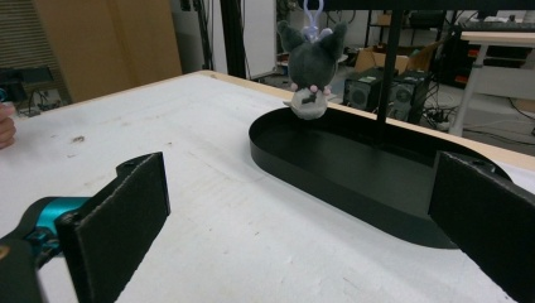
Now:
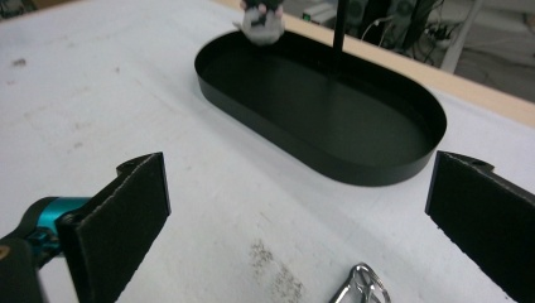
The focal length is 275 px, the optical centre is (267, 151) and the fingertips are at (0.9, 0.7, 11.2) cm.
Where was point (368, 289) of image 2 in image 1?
out of view
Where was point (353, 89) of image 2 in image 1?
[400, 156]
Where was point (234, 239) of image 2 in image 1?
out of view
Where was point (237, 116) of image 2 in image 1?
[297, 181]
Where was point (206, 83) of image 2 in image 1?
[260, 150]
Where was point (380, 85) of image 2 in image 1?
[427, 151]
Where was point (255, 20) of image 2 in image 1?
[306, 98]
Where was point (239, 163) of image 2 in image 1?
[307, 227]
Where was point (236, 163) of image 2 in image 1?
[304, 227]
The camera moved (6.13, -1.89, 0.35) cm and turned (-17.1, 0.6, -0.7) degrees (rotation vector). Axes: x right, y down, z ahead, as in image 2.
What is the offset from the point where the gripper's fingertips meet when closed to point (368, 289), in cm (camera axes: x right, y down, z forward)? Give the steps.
Match in image 1: out of view, so can't triangulate
Depth by eye ≈ 18.4 cm
Right of the camera ≈ 6.9 cm
Down from the camera ≈ 9.4 cm
Offset = (right, down, depth) - fingertips = (6.9, 9.4, 18.4) - (0.9, 0.7, 11.2) = (6.0, 8.7, 7.2) cm
Would the fingertips close on that exact spot? no
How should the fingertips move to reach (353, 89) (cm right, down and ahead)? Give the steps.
Match in image 1: (400, 156)
Lens distortion: small
With the camera's turn undone = (400, 156) rotated by (17.1, -0.6, 0.7) degrees = (402, 74)
Parallax in x = 402 - 353 = 49 px
Pixels from centre = 402 - 267 = 135 px
Depth = (focal length · move right - pixels from centre · move ahead) / parallax = (275 · 6.13 - 135 · 0.35) / 49 = (1685.75 - 47.25) / 49 = 1638.5 / 49 = 33.4 cm
Right of the camera = (x - centre x) · depth / focal length = (353 - 267) · 33.4 / 275 = 10.4 cm
Down from the camera = (y - centre y) · depth / focal length = (89 - 151) · 33.4 / 275 = -7.5 cm
Offset = (right, down, depth) - fingertips = (10.4, -7.5, 33.4) - (0.9, 0.7, 11.2) = (9.5, -8.2, 22.2) cm
Would the fingertips close on that exact spot? no
